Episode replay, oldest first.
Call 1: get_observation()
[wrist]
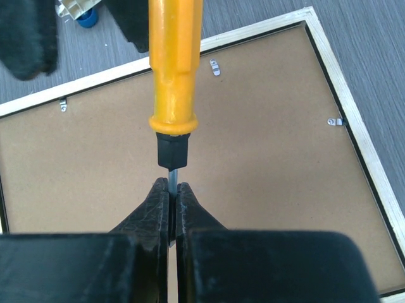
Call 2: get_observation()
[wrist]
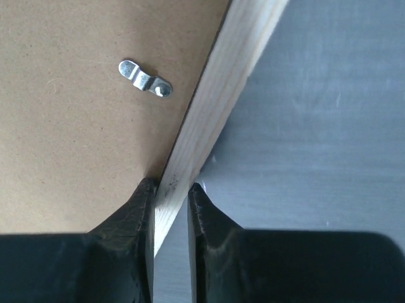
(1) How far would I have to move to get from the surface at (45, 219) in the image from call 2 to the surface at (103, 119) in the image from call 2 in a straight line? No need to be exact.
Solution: 4 inches
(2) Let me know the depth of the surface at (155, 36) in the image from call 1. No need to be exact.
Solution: 3 inches
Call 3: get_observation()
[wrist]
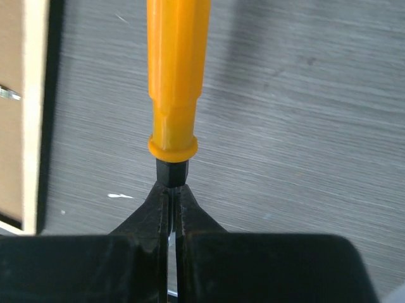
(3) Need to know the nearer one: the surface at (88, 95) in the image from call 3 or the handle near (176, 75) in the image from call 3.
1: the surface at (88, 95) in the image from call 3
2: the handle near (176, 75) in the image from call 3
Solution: 2
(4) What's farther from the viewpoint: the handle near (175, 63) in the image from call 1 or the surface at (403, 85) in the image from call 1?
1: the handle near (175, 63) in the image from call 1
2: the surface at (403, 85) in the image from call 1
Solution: 2
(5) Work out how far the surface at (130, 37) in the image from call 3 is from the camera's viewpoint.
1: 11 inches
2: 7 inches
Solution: 2
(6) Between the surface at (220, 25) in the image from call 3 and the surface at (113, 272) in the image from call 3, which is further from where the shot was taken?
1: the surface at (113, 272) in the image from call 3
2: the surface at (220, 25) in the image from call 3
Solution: 2
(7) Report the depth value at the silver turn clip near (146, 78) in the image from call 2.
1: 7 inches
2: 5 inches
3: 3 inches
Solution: 2
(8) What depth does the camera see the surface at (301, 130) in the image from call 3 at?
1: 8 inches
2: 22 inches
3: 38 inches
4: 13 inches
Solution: 1
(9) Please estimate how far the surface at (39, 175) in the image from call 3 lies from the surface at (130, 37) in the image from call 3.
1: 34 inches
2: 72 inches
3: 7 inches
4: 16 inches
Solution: 3
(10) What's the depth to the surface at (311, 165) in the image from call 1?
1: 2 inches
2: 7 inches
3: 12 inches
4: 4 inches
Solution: 3
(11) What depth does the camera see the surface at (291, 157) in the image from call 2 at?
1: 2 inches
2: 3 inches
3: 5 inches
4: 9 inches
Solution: 3
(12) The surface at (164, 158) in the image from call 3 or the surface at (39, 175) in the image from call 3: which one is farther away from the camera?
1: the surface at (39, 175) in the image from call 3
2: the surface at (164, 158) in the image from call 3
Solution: 1
